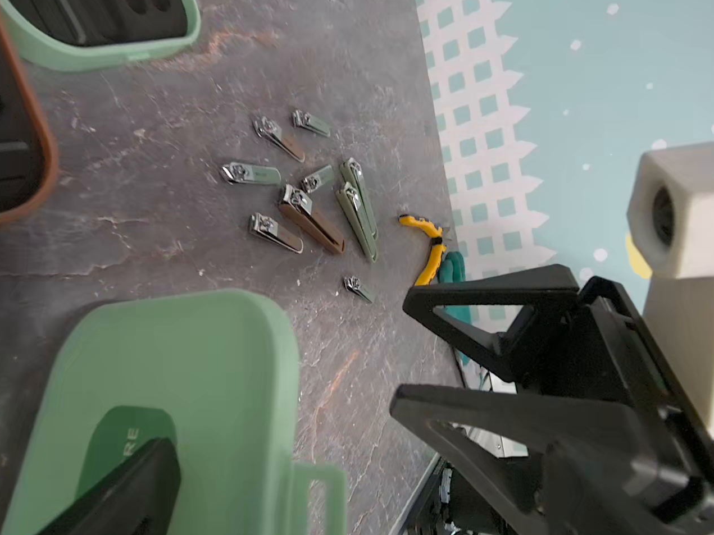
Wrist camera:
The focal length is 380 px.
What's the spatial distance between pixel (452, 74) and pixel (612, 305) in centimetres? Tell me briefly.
My estimate is 65.4 cm.

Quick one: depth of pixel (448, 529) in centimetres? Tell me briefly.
I'd estimate 44.2 cm.

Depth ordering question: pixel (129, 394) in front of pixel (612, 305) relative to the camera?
Yes.

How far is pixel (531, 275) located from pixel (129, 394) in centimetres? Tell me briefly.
That's roughly 17.6 cm.

